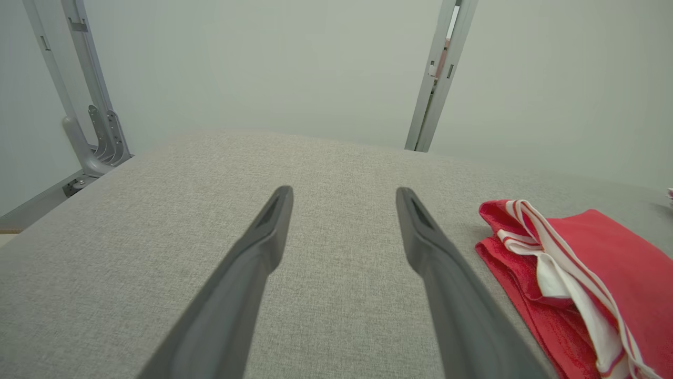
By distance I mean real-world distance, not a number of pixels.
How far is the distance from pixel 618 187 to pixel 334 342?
0.624 m

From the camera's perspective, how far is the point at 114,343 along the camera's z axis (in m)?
0.173

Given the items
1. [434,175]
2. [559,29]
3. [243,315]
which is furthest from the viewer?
[559,29]

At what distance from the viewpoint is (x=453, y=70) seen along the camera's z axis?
681 mm

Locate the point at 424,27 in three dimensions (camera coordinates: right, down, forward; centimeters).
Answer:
(22.5, -38.5, 63.7)

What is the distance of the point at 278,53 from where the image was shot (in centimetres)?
70.3

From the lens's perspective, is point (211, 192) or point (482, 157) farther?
point (482, 157)

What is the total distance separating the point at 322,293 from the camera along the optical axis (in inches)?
8.52

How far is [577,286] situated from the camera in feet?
0.629

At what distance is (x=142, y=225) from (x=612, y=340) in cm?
42.5

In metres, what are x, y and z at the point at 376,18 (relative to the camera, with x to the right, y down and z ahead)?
(0.104, -0.406, 0.637)

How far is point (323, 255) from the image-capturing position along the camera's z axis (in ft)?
0.815

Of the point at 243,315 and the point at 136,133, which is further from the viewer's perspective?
the point at 136,133

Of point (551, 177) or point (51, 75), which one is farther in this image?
point (51, 75)

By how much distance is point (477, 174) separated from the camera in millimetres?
423

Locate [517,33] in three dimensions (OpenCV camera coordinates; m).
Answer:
(0.454, -0.366, 0.620)

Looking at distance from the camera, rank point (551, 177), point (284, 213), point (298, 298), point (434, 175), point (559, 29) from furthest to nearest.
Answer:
point (559, 29)
point (551, 177)
point (434, 175)
point (298, 298)
point (284, 213)

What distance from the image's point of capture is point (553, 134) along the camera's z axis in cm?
73.5

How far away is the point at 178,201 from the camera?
0.296 metres

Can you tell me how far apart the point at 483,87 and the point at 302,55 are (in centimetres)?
50.6

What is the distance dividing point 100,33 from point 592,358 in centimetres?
119.0

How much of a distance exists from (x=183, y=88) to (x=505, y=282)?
3.027ft

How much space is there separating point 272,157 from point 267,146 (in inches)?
1.70
